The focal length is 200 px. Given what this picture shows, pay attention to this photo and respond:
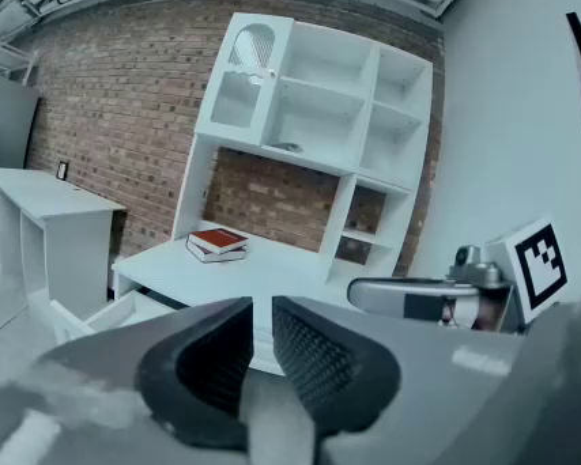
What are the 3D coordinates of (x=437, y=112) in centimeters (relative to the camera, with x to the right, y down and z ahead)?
(96.4, -70.1, 104.3)

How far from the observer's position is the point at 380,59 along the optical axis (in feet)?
2.476

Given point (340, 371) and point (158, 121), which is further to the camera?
point (158, 121)

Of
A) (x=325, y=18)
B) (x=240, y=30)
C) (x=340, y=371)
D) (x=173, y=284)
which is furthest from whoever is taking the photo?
(x=325, y=18)

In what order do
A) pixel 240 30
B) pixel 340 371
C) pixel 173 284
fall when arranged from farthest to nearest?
1. pixel 240 30
2. pixel 173 284
3. pixel 340 371

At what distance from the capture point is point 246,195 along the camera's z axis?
1.107 meters

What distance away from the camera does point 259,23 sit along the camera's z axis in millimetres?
624

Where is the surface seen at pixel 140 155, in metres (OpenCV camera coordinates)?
(-0.958, -0.469, 1.033)

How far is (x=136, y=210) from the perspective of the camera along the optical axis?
1107 mm

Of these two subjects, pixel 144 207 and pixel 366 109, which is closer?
pixel 366 109

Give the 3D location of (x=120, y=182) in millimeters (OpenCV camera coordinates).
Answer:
(-1140, -296, 1063)

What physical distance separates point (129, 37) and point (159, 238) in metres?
1.604

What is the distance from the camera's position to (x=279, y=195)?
1.112 meters

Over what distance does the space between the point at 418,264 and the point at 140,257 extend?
1.377 m

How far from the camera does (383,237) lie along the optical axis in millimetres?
991

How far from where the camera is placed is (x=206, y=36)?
0.872 m

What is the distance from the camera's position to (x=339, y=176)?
39.58 inches

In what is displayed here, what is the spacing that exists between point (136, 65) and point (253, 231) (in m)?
1.458

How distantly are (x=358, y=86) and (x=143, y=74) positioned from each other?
1404 millimetres

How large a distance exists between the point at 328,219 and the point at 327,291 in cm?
43.0

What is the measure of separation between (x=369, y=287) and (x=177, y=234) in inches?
35.73

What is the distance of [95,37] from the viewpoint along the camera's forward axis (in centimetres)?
75.7

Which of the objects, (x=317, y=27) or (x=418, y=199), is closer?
(x=317, y=27)
